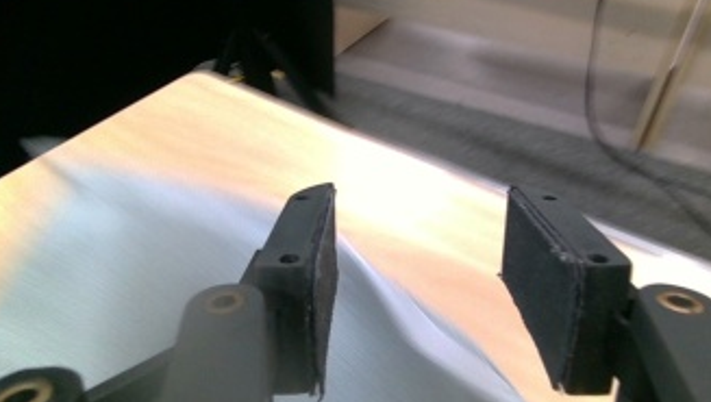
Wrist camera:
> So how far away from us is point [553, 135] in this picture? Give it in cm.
Around 144.1 cm
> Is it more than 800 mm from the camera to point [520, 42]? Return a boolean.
True
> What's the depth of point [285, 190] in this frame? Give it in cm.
Around 44.9 cm
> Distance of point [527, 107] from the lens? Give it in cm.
Around 153.1 cm
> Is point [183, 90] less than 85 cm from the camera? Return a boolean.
True
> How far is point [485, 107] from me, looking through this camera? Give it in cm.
Around 155.6 cm
